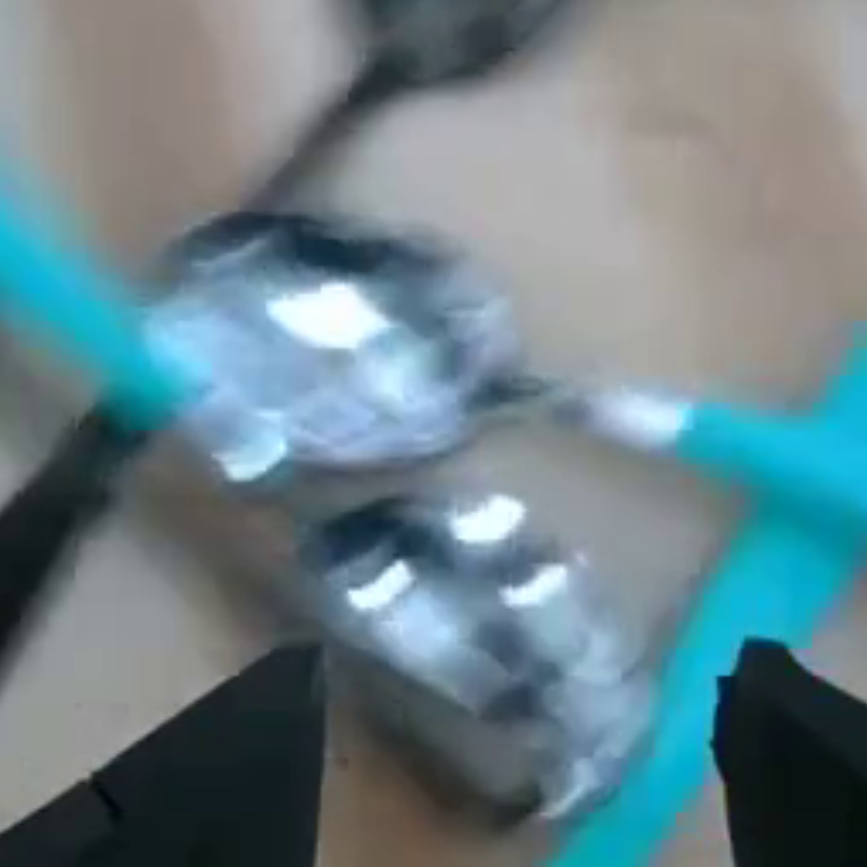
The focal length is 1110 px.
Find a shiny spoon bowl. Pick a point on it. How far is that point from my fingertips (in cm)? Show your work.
Where the fingertips would meet: at (526, 692), depth ≈ 10.9 cm
Shiny spoon bowl: at (455, 609), depth ≈ 15.9 cm
Ahead = object depth - fingertip depth = 15.9 - 10.9 = 5.0 cm
Right of the fingertips ≈ -0.5 cm
Down from the fingertips ≈ -0.3 cm
Distance = sqrt(ahead^2 + right^2 + down^2) = sqrt(5.0^2 + (-0.5)^2 + (-0.3)^2) = 5.0 cm
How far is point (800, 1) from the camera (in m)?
0.189
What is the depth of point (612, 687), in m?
0.160
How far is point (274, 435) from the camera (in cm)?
16.8
